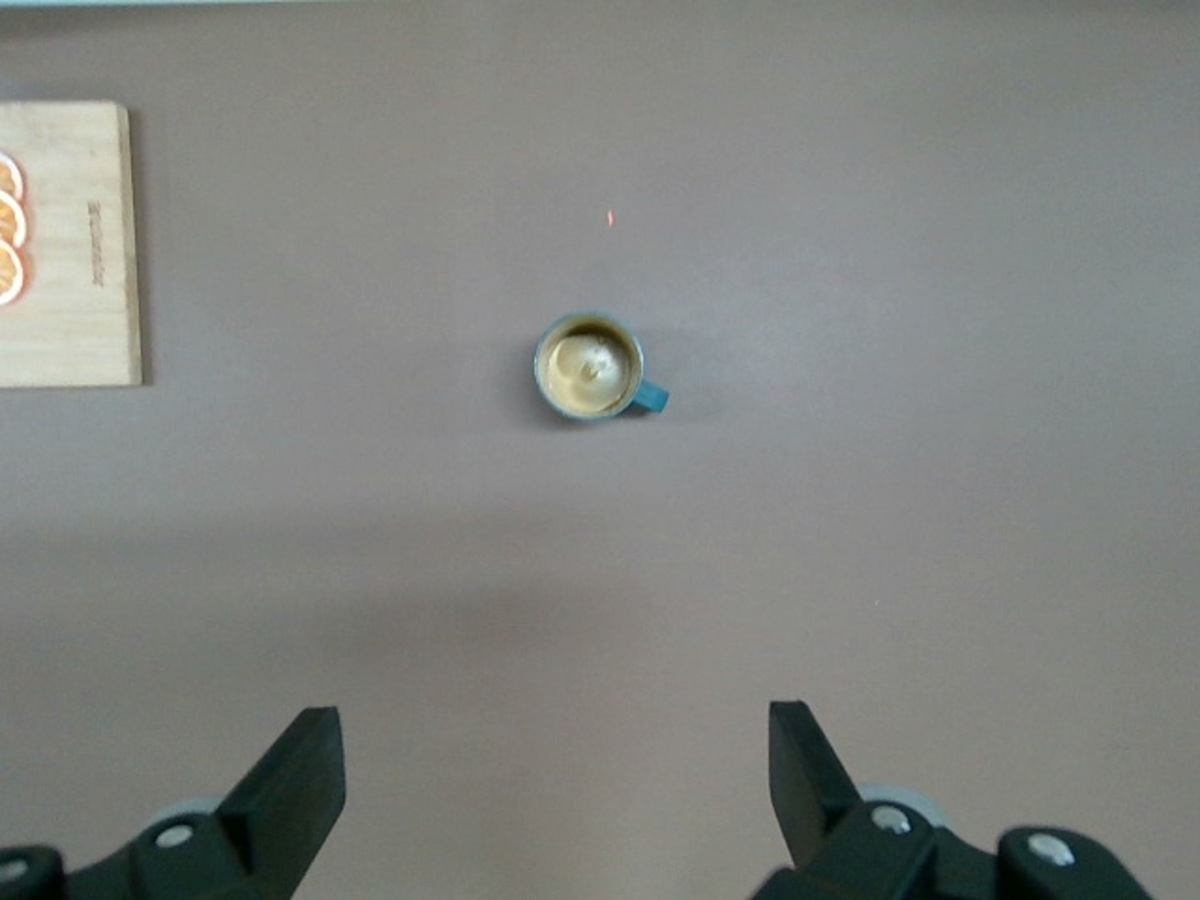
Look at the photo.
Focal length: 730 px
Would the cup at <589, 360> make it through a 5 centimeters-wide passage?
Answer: no
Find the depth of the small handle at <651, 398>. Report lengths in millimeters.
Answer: ~613 millimeters
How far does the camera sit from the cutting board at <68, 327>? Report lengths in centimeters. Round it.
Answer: ~62 centimeters
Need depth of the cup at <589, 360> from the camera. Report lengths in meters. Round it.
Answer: ~0.63 meters
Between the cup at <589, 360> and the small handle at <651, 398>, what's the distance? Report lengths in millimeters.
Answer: ~64 millimeters
